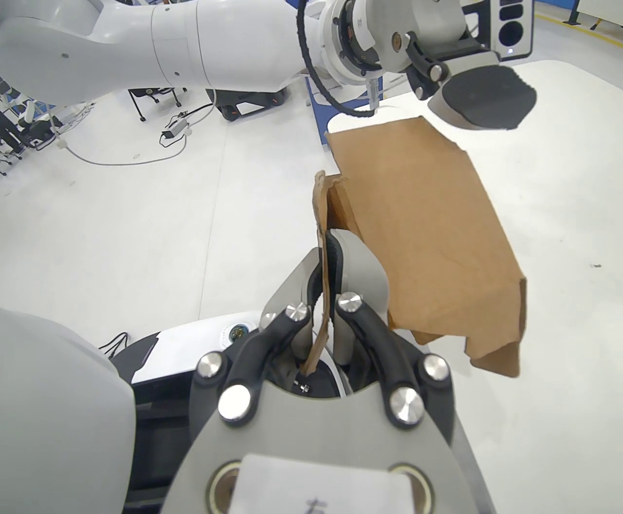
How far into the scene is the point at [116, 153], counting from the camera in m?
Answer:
2.30
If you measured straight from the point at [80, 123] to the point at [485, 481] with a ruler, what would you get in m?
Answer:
5.26
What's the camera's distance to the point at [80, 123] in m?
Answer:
3.25
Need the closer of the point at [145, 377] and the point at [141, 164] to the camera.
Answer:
point at [145, 377]
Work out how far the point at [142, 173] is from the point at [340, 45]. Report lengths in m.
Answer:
2.35
